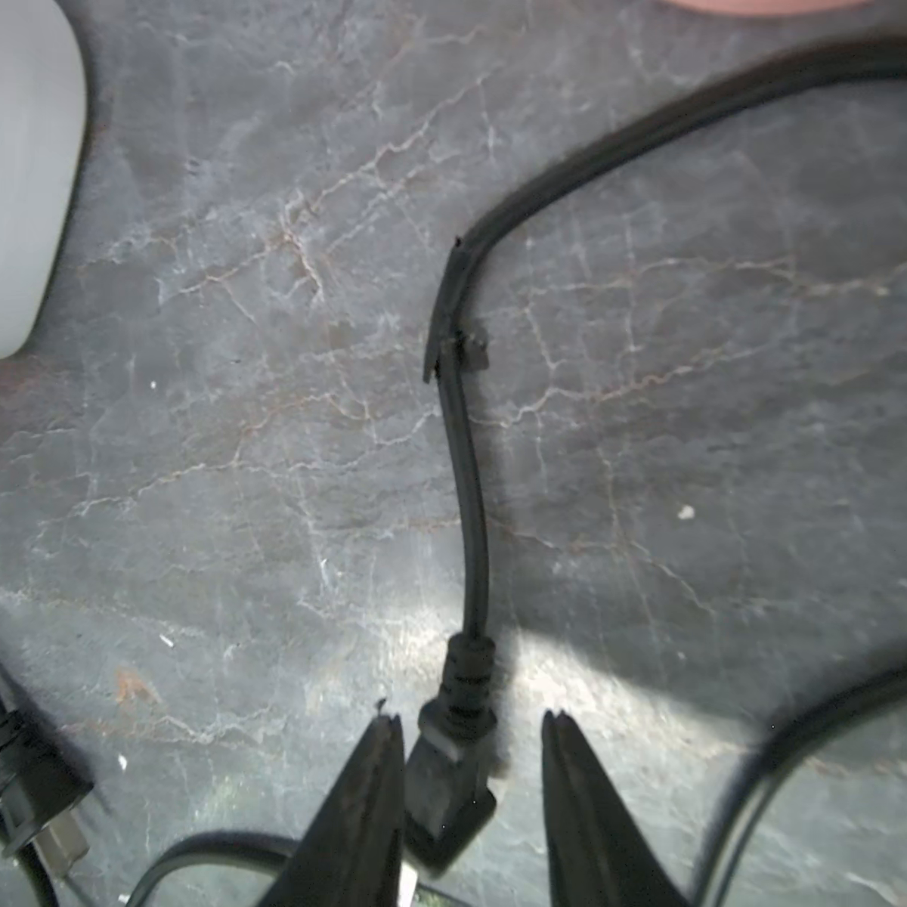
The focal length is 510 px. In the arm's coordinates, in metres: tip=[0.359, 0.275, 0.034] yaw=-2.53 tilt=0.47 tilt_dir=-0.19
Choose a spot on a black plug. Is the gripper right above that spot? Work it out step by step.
Black plug: at (449, 769)
Spot straight below the gripper: (497, 697)
Error right in the image ≈ -0.007 m
Error up in the image ≈ -0.011 m
Image right, in the arm's axes = (cos(yaw), sin(yaw)) = (cos(-2.53), sin(-2.53)) = (-0.819, -0.574)
Image up, in the arm's axes = (-sin(yaw), cos(yaw)) = (0.574, -0.819)
Move = error right × image right + error up × image up = -0.007 × (-0.819, -0.574) + (-0.011) × (0.574, -0.819) = (-0.001, 0.013) m
New position = tip + move = (0.359, 0.275) + (-0.001, 0.013) = (0.358, 0.288) m
Length of the move = √((-0.001)² + 0.013²) = 0.013 m
Lined up (within 0.02 m)? 0.013 < 0.02, so yes
